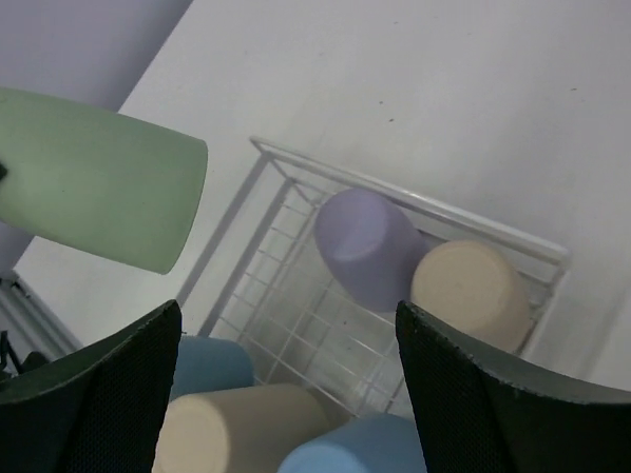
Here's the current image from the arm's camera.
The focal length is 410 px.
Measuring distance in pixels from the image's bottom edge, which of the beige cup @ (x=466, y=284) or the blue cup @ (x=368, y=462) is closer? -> the blue cup
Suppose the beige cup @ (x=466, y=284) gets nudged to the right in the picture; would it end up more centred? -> no
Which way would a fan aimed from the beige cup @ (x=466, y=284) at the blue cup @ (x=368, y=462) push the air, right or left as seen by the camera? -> left
